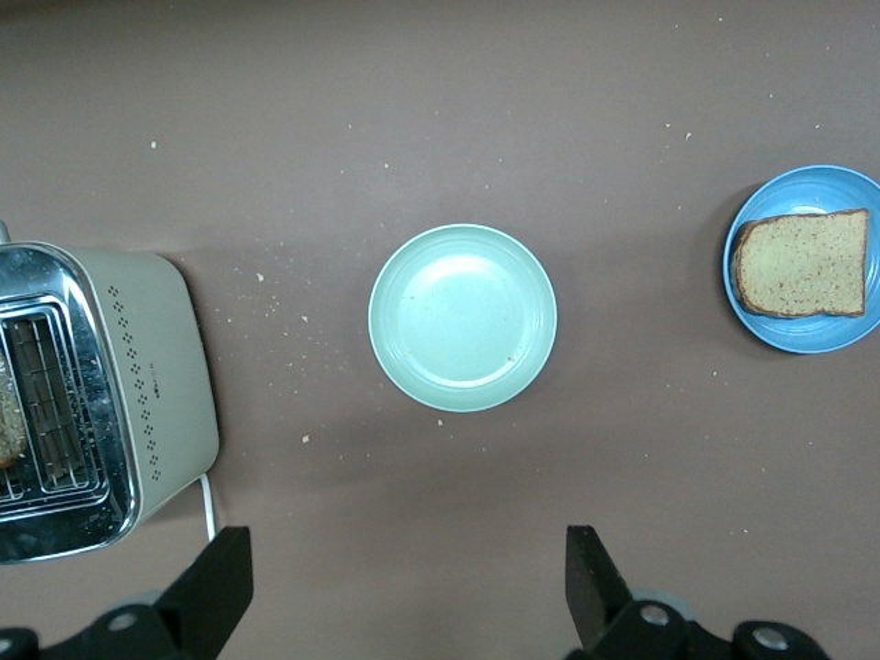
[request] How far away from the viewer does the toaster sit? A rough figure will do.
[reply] Around 41 centimetres
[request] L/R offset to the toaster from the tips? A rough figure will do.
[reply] 25 centimetres to the left
